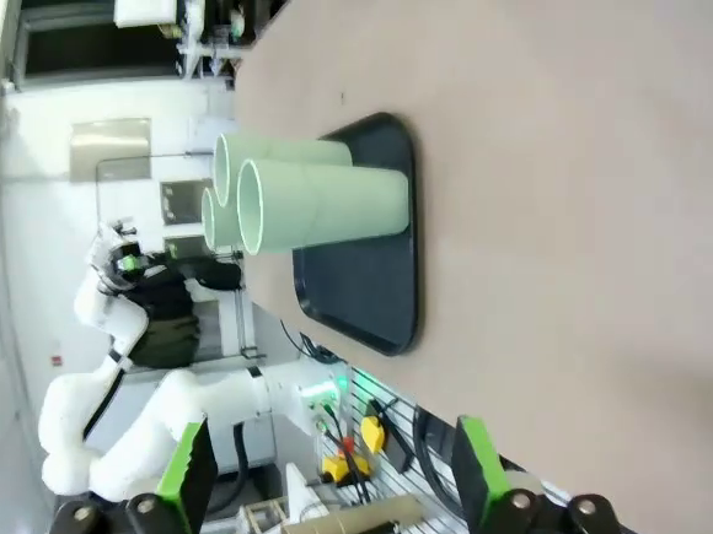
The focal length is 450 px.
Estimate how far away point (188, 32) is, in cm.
276.2
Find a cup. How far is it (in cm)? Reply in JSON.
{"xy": [293, 205], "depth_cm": 36.9}
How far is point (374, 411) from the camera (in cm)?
83.8
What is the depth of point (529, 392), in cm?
31.6
